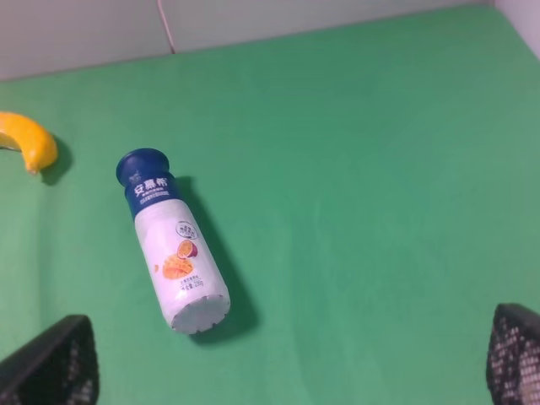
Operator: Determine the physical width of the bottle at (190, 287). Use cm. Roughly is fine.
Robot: Around 5 cm across.
